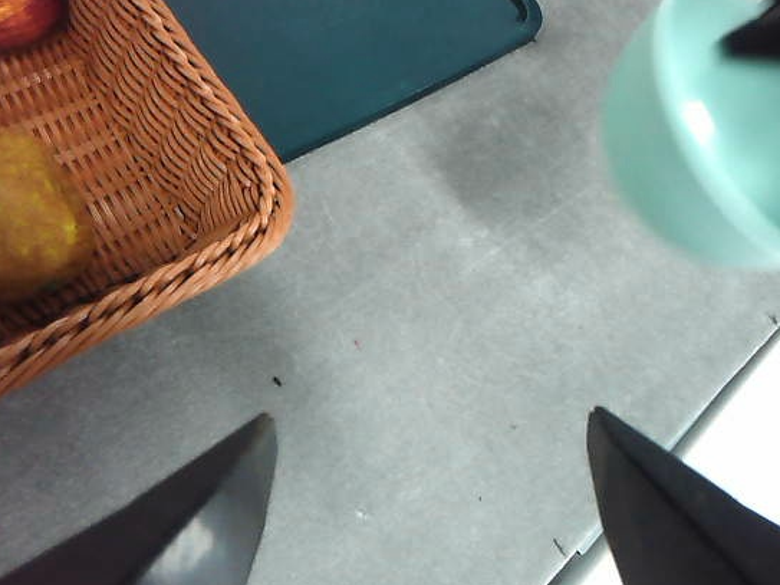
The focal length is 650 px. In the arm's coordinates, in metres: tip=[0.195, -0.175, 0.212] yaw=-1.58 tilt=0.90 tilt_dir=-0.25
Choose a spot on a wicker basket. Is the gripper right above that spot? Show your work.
Wicker basket: pixel (181, 143)
Where the gripper would land: (313, 547)
Offset right in the image ~ -0.081 m
Offset up in the image ~ 0.164 m
Image right, in the arm's axes = (cos(yaw), sin(yaw)) = (cos(-1.58), sin(-1.58)) = (-0.009, -1.000)
Image up, in the arm's axes = (-sin(yaw), cos(yaw)) = (1.000, -0.009)
Move = offset right * image right + offset up * image up = -0.081 * (-0.009, -1.000) + 0.164 * (1.000, -0.009) = (0.165, 0.080) m
Goal = tip + move = (0.195, -0.175) + (0.165, 0.080) = (0.360, -0.095) m
Length of the move = sqrt(0.165**2 + 0.080**2) = 0.183 m
Lined up (within 0.02 m)? 0.183 >= 0.02, so no
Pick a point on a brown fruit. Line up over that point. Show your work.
Brown fruit: pixel (15, 214)
Where the gripper would land: (313, 547)
Offset right in the image ~ -0.128 m
Offset up in the image ~ 0.104 m
Image right, in the arm's axes = (cos(yaw), sin(yaw)) = (cos(-1.58), sin(-1.58)) = (-0.009, -1.000)
Image up, in the arm's axes = (-sin(yaw), cos(yaw)) = (1.000, -0.009)
Move = offset right * image right + offset up * image up = -0.128 * (-0.009, -1.000) + 0.104 * (1.000, -0.009) = (0.105, 0.127) m
Goal = tip + move = (0.195, -0.175) + (0.105, 0.127) = (0.300, -0.048) m
Length of the move = sqrt(0.105**2 + 0.127**2) = 0.165 m
Already lined up (within 0.02 m)? 0.165 >= 0.02, so no
